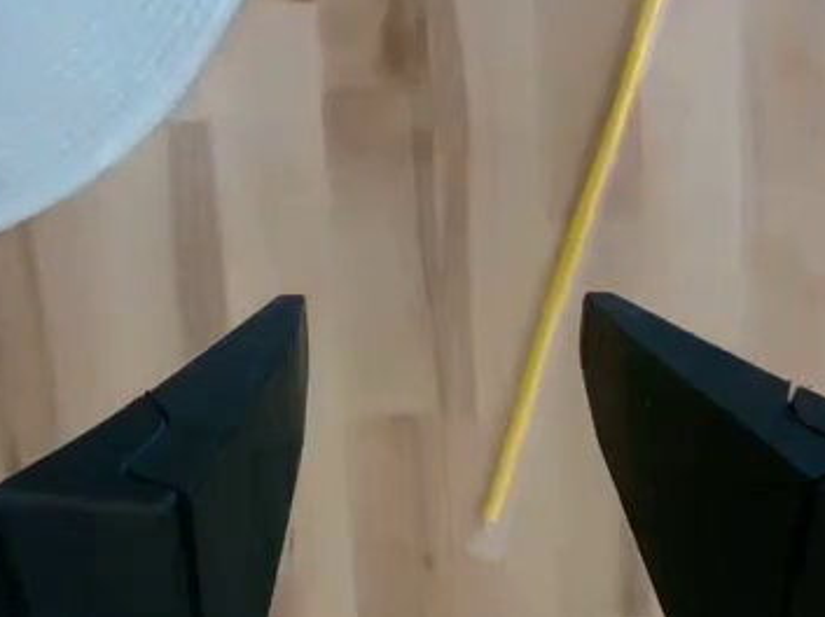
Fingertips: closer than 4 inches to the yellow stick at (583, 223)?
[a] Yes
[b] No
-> [b]
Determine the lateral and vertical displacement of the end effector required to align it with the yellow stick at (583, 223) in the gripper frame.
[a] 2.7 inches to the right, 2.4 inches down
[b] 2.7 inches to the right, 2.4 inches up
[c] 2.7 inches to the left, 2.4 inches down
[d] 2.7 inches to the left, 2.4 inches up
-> [a]
